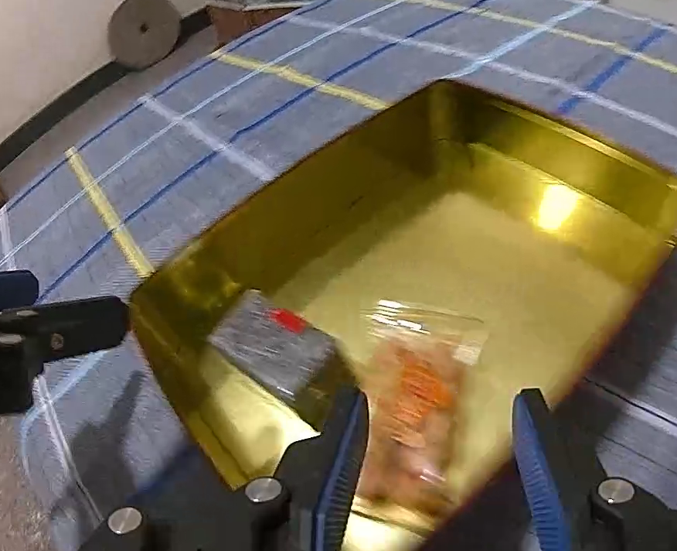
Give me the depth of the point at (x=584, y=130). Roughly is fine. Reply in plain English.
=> It's 221mm away.
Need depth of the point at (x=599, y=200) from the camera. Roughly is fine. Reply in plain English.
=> Somewhere near 241mm.
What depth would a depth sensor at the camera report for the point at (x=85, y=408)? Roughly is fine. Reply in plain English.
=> The camera is 250mm from the point at (x=85, y=408).
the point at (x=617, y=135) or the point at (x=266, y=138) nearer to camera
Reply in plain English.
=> That's the point at (x=617, y=135).
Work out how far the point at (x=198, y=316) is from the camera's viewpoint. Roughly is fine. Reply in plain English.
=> Roughly 259mm.
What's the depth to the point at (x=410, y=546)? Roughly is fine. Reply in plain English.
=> 124mm, roughly.
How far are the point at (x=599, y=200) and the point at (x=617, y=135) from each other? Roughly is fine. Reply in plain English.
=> ~85mm
